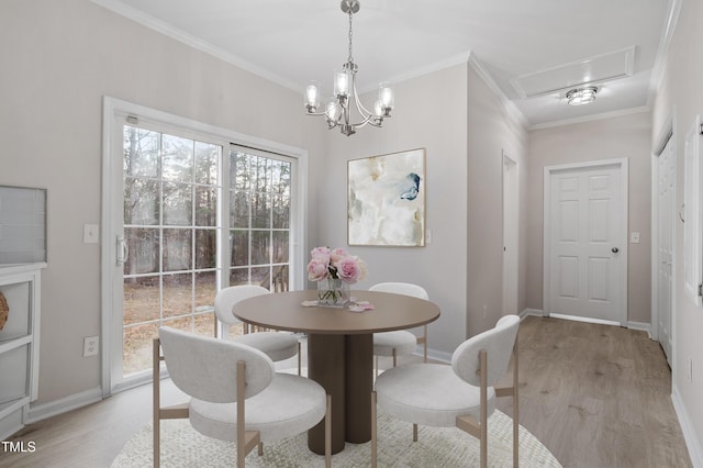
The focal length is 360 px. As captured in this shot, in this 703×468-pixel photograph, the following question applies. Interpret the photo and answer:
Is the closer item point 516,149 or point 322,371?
point 322,371

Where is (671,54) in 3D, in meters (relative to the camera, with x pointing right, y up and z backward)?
(2.30, 1.29, -2.62)

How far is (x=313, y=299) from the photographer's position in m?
2.18

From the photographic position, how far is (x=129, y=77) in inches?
98.0

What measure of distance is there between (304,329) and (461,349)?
2.02 feet

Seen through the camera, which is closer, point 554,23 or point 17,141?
point 17,141

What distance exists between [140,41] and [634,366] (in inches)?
182

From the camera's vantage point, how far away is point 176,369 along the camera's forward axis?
125 centimetres

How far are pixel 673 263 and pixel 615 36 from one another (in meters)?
1.74

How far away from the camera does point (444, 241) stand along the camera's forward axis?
3244 millimetres

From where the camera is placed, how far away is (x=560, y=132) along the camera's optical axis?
4832mm

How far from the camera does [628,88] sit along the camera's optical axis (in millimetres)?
3771

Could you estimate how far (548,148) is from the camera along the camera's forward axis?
4.93 meters

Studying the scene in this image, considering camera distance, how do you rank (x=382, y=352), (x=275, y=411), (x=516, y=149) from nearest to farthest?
(x=275, y=411), (x=382, y=352), (x=516, y=149)

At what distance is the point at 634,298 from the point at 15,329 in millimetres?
5730

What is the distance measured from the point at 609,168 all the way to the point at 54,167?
5575mm

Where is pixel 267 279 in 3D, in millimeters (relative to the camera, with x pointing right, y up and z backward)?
(-834, -452, -3613)

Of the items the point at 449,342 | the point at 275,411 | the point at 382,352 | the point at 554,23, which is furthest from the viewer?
the point at 449,342

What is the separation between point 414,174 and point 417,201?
261 mm

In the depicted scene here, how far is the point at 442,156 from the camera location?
10.7 ft

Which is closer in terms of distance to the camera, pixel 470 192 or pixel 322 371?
pixel 322 371

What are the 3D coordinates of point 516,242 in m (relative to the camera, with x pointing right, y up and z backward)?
(2.12, -0.11, -4.67)

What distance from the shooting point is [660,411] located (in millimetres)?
2279
